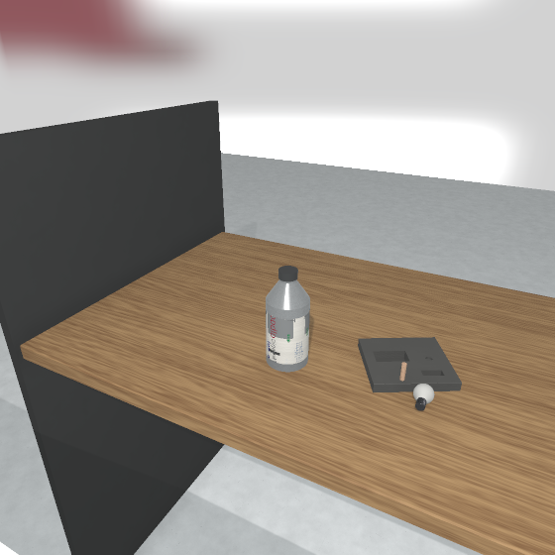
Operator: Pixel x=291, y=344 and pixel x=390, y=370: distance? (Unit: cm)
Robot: 16.0 cm
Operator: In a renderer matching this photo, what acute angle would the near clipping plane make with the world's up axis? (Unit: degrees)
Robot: 26°
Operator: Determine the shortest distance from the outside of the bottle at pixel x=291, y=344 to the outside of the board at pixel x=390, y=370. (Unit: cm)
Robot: 9.0 cm
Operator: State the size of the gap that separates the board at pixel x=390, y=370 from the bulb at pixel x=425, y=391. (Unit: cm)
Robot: 0.7 cm
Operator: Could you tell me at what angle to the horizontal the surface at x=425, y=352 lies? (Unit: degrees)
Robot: 1°
